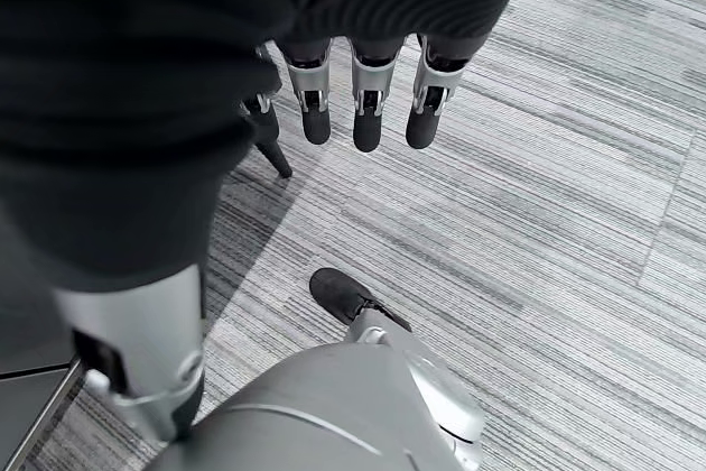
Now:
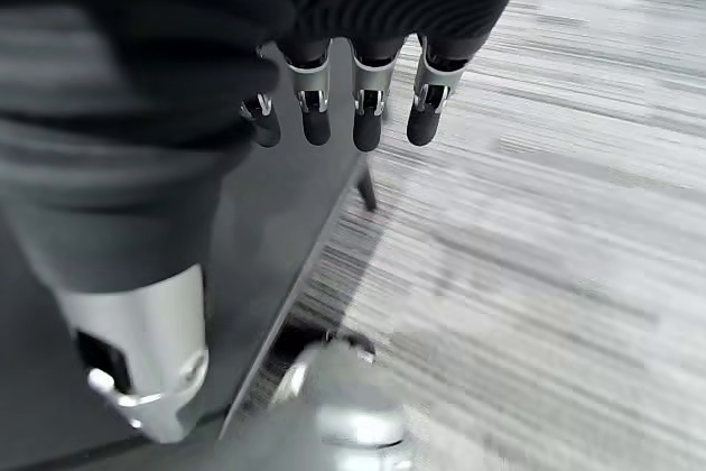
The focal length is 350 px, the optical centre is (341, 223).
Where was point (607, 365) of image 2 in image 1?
[471, 342]
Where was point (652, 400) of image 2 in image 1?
[504, 377]
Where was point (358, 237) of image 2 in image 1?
[268, 202]
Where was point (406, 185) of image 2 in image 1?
[324, 156]
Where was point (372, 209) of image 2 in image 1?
[287, 176]
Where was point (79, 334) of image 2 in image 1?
on the gripper
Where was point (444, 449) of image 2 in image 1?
hidden
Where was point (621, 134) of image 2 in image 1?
[525, 128]
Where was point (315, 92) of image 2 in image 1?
on the gripper
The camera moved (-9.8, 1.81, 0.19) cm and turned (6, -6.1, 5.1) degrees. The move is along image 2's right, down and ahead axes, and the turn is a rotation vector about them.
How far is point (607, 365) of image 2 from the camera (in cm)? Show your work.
Match in image 1: (471, 342)
Lens distortion: small
With the camera's turn undone = (471, 342) rotated by (-6, 6.1, -5.1) degrees = (535, 377)
Disparity in x = 535 - 607 = -72 px
Pixels from centre = 535 - 341 = 194 px
Depth = (focal length · move right - pixels from centre · move ahead) / disparity = (350 · (-9.8) - 194 · 0.19) / (-72) = (-3430 - 36.86) / (-72) = -3466.86 / (-72) = 48.2 cm
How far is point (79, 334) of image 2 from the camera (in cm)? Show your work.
Match in image 1: it moves with the camera, so can't triangulate
Depth ≈ 7.4 cm
